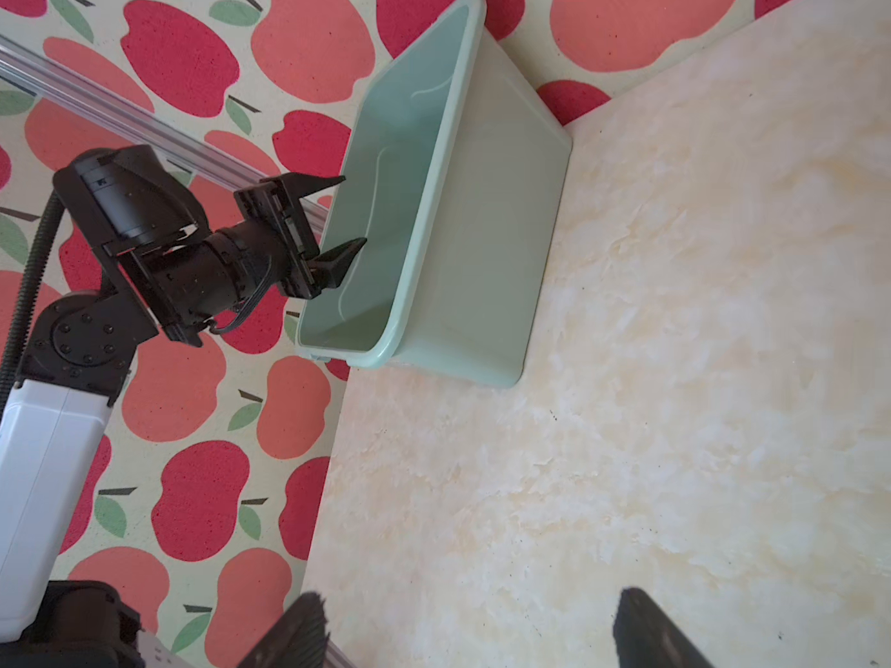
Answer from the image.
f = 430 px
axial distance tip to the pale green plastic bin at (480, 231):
0.38 meters
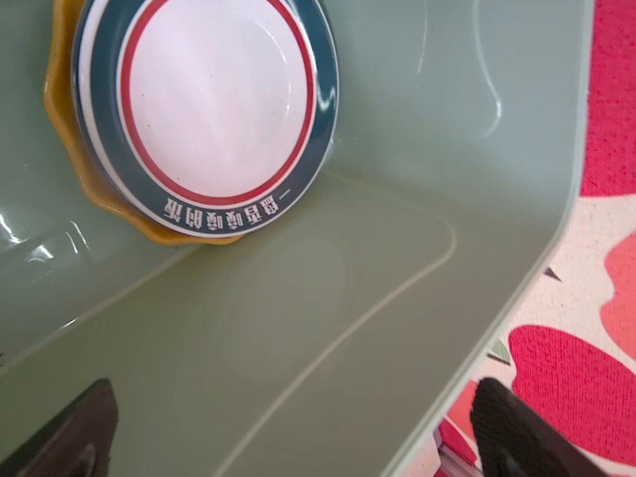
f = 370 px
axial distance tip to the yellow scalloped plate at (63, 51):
0.14 meters
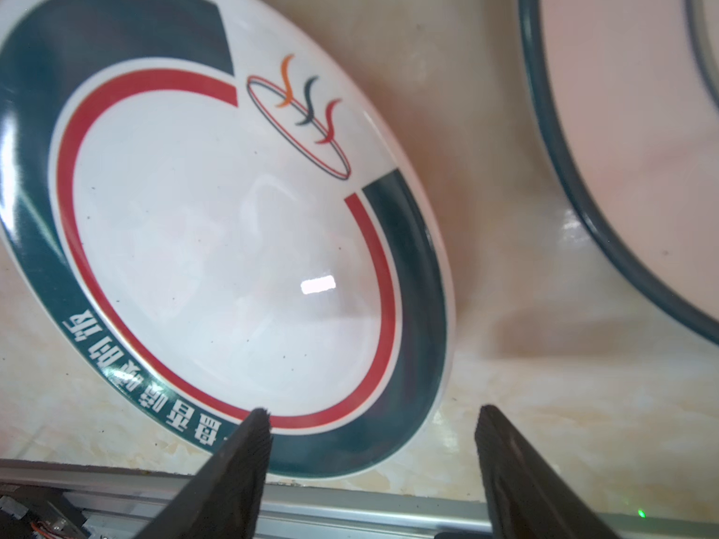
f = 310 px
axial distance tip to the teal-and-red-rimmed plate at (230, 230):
0.04 meters
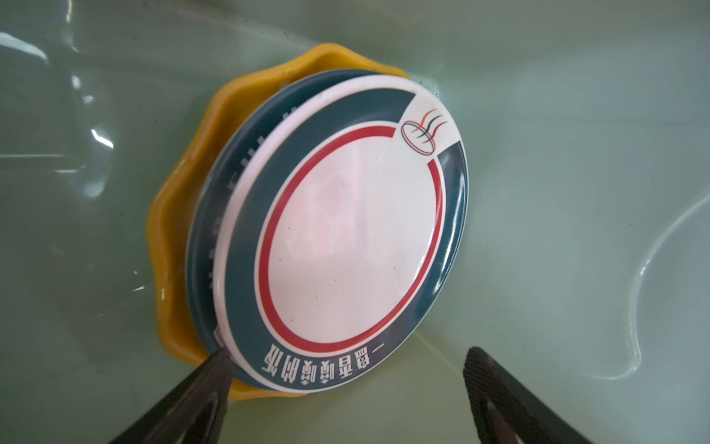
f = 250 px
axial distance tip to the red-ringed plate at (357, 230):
0.06 meters
